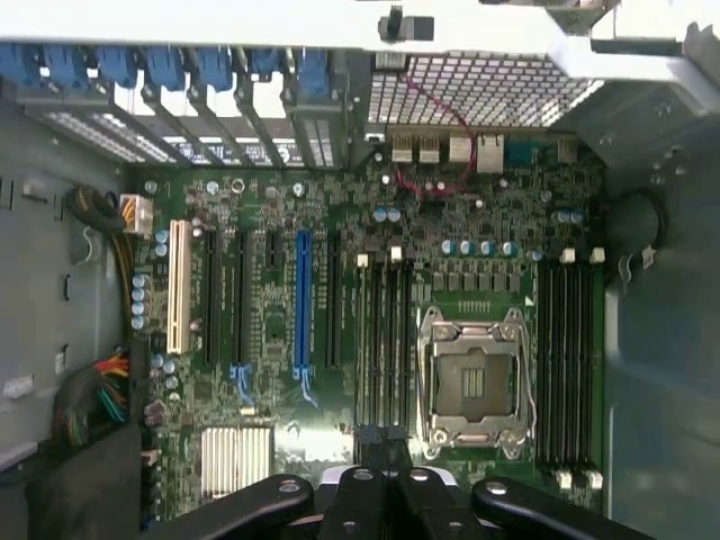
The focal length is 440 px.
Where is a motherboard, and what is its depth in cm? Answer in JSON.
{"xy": [313, 306], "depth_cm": 30.4}
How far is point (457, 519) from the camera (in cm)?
8.0
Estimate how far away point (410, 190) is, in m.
0.31
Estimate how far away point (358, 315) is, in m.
0.30
